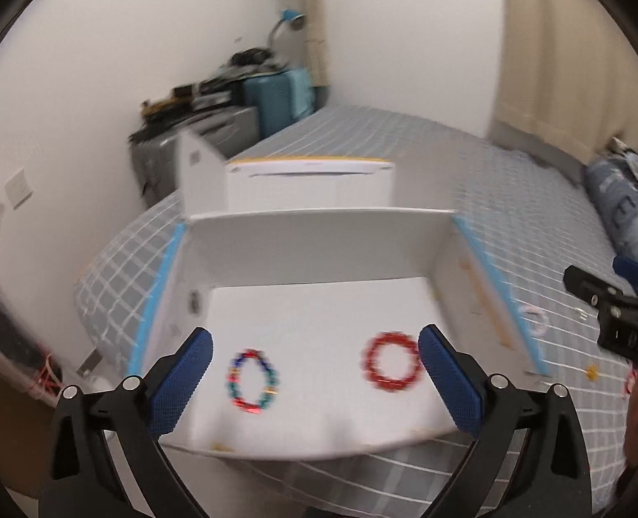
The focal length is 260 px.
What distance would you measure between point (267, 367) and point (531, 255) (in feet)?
1.921

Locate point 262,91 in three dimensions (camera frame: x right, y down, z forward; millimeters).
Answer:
(-213, -646, 810)

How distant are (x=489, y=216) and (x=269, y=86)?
2.920ft

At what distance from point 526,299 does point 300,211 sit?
1.353 ft

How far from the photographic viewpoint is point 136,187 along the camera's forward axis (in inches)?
28.87

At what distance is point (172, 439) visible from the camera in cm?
16.8

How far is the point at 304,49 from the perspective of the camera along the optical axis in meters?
0.915

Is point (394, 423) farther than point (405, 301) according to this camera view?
No

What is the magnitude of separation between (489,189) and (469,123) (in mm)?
518

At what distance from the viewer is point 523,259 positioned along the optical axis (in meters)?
0.422

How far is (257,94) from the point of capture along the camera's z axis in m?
0.819

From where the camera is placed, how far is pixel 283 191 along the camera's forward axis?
0.488m

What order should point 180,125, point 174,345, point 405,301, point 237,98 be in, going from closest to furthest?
1. point 174,345
2. point 405,301
3. point 180,125
4. point 237,98

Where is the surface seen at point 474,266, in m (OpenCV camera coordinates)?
(0.178, 0.008, 0.254)

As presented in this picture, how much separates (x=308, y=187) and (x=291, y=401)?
38.7cm

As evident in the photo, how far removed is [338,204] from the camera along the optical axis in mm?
501

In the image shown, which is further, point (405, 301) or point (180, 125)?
point (180, 125)

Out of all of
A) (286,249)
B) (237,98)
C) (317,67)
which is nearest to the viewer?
(286,249)

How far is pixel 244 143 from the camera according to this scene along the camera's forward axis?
850 mm

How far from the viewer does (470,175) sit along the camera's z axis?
28.59 inches

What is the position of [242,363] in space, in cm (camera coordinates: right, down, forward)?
(-8.7, 11.9, 26.5)

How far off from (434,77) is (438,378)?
4.157 ft

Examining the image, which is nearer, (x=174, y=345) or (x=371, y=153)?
(x=174, y=345)
